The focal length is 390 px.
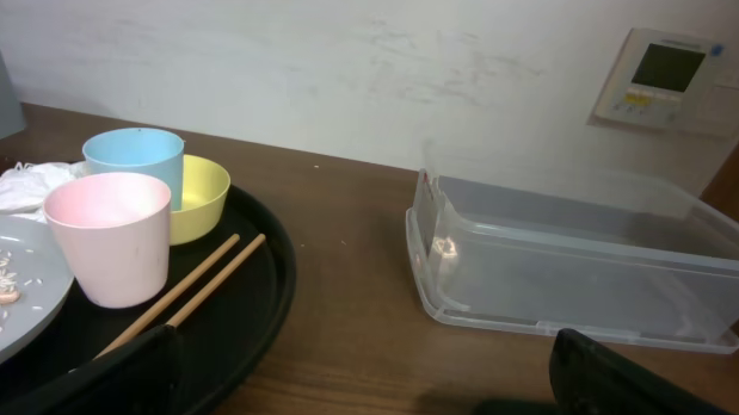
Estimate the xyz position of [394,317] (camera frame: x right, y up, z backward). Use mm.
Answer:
(22, -96, -339)

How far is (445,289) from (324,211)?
0.194m

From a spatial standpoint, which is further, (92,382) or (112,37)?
(112,37)

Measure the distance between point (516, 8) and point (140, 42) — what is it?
525 mm

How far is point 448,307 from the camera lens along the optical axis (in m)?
0.343

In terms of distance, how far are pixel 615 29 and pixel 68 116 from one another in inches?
31.45

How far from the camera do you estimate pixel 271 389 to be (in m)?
0.260

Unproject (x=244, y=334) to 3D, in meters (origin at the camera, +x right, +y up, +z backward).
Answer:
(-0.094, -0.096, -0.290)

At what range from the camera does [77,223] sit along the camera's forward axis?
0.274m

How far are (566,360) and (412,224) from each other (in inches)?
13.68

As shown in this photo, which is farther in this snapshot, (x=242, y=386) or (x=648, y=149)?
(x=648, y=149)

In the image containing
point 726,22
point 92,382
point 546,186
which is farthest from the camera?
point 726,22

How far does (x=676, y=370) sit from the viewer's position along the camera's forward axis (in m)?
0.345

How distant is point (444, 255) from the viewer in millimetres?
320

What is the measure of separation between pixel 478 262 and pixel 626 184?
0.300 m

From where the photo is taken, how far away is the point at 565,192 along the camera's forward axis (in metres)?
0.489

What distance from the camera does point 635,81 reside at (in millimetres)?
555

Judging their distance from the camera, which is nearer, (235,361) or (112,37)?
(235,361)

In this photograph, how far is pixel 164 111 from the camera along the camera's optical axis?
1.945ft

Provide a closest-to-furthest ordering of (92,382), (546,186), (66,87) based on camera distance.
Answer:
(92,382) < (546,186) < (66,87)

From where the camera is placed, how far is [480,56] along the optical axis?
54.6 cm

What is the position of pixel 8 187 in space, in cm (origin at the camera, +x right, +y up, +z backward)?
(-31.7, 1.7, -33.3)

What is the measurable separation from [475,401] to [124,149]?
365mm
